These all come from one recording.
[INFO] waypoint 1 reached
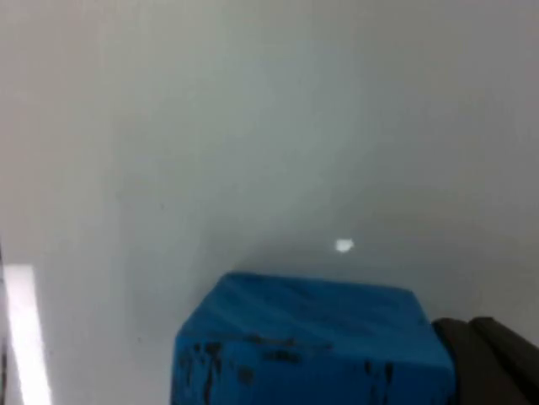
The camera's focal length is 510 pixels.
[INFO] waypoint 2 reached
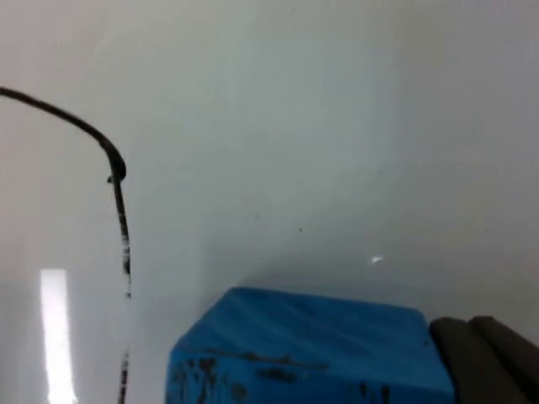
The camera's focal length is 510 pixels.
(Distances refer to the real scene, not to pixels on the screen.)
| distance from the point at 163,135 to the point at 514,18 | 9.3 cm. |
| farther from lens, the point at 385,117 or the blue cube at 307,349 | The point at 385,117. |
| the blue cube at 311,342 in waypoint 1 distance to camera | 9.6 cm. |
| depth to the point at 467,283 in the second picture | 13.1 cm. |
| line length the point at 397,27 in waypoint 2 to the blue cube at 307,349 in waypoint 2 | 8.4 cm. |
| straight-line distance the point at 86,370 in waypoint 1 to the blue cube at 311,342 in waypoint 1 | 8.4 cm. |
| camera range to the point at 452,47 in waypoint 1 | 12.9 cm. |
